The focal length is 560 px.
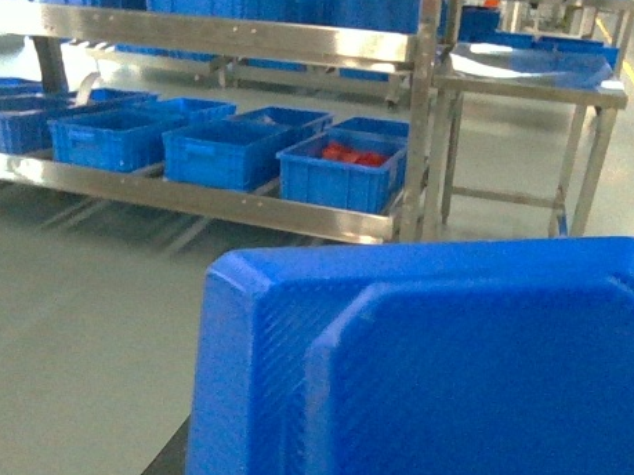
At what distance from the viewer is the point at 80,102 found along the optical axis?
2.445 m

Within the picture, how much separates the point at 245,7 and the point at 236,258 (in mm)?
1727

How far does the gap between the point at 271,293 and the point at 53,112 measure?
239.3cm

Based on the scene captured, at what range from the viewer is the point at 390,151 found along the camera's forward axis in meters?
2.083

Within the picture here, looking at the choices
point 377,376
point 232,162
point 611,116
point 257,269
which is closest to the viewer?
point 377,376

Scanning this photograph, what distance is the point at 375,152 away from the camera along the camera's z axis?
2115mm

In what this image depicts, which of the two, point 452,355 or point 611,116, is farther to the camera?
point 611,116

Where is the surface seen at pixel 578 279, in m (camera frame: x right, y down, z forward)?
(0.029, 0.005, 0.060)

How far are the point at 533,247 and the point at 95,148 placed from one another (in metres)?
2.108

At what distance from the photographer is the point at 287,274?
0.253ft

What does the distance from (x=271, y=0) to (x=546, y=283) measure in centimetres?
194.0

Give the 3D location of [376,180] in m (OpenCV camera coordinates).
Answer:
(0.184, -0.176, 1.698)

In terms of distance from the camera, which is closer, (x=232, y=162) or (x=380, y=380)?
(x=380, y=380)

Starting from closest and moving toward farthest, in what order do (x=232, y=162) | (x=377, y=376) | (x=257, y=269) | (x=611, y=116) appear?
(x=377, y=376) → (x=257, y=269) → (x=611, y=116) → (x=232, y=162)

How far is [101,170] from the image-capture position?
6.589 ft

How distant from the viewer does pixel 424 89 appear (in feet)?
5.306

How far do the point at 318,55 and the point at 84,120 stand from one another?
101.1cm

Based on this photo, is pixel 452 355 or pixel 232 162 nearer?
pixel 452 355

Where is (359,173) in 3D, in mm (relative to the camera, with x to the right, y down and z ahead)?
(134, -197, 1708)

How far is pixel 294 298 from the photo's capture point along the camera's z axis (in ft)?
0.245

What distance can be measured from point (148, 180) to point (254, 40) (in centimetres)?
64.9

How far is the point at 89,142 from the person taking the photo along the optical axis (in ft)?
6.576

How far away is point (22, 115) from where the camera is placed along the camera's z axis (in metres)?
2.116
